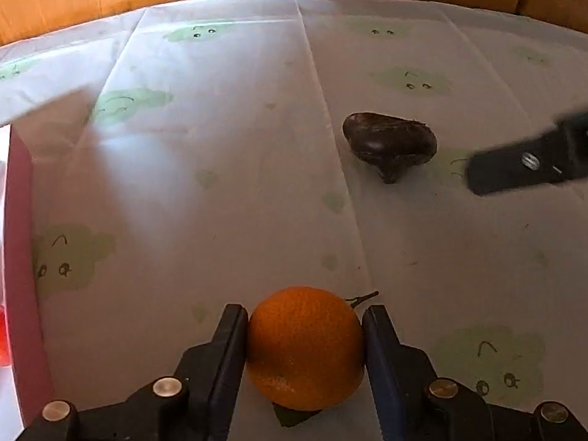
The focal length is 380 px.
(1) Scanning the image column by column from left to right, which do you reach first, the dark fruit at <393, 145> or the large orange at <304, 332>?
Solution: the large orange
(2) If the camera image is displayed rotated a half-turn, which side, right or left, would the large orange at <304, 332> be on relative to the dark fruit at <393, 145>?
Solution: right
(3) Would the dark fruit at <393, 145> take up less of the picture if it were relocated to the large orange at <304, 332>'s position?
Solution: no
(4) To bring the camera into contact with one of the dark fruit at <393, 145> or the large orange at <304, 332>, which needs less travel?
Solution: the large orange
